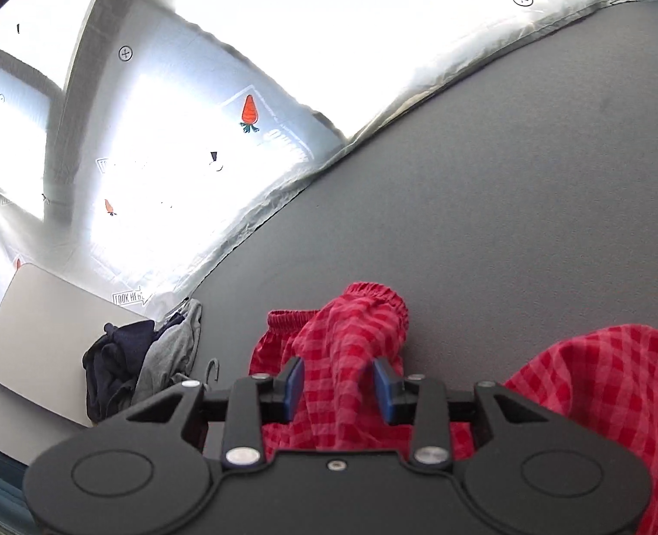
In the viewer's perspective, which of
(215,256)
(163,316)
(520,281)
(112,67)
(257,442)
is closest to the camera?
(257,442)

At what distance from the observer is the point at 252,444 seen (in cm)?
5.9

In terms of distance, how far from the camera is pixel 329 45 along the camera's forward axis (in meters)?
0.365

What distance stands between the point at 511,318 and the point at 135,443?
0.716ft

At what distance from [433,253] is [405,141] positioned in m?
0.199

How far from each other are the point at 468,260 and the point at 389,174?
0.187 metres

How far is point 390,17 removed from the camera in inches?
12.72

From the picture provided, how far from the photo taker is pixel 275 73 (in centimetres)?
40.6

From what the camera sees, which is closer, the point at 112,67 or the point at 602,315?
the point at 602,315

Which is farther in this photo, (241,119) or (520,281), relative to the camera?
(241,119)

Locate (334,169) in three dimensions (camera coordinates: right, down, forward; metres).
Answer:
(0.008, -0.164, 0.519)

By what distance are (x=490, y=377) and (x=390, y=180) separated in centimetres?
26.9

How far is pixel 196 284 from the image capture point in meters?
0.862

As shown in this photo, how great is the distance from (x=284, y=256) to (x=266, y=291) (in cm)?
6.1

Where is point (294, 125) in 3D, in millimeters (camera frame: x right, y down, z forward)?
(-58, -231, 485)

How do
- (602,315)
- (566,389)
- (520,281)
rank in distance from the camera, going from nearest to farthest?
1. (566,389)
2. (602,315)
3. (520,281)

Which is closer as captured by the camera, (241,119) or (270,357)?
(270,357)

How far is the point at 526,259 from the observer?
203 millimetres

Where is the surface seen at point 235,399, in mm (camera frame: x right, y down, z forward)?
(-25, 35, 79)

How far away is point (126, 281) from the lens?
0.869 meters

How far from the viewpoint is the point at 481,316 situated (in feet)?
0.695

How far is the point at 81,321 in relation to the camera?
750mm

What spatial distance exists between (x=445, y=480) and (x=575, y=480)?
0.087 feet
